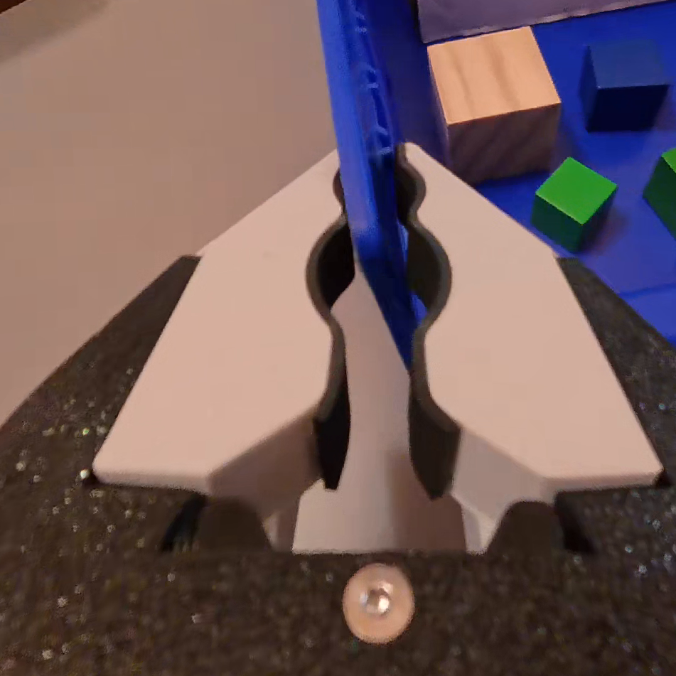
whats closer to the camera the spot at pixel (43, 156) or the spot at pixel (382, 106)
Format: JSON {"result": "spot at pixel (382, 106)"}
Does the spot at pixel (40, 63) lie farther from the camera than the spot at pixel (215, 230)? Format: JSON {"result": true}
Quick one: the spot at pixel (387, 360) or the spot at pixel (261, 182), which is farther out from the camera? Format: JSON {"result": "spot at pixel (261, 182)"}
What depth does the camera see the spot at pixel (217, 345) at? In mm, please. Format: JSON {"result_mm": 84}
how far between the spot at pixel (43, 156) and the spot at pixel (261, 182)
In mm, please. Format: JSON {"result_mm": 113}
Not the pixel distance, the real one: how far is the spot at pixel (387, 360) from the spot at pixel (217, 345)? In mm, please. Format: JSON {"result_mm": 121}
